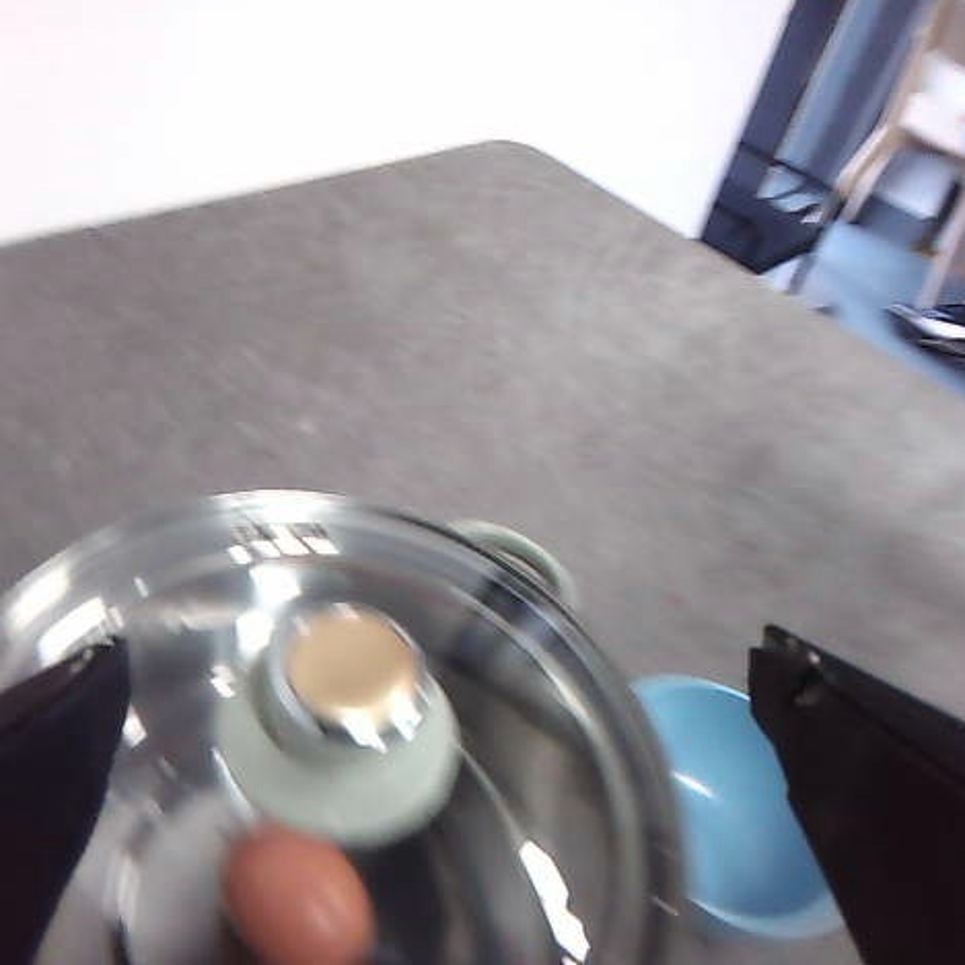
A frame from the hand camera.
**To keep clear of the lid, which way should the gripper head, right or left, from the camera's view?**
right

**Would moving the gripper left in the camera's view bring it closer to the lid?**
yes

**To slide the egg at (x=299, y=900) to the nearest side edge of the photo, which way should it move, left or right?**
left

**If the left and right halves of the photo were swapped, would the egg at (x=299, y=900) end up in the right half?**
yes

